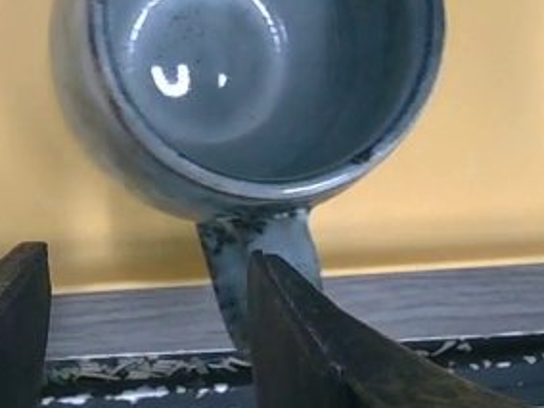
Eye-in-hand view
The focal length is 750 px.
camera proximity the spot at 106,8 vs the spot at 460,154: The spot at 106,8.
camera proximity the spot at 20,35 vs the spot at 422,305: The spot at 20,35.
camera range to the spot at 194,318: 10 inches.
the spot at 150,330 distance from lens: 10 inches.
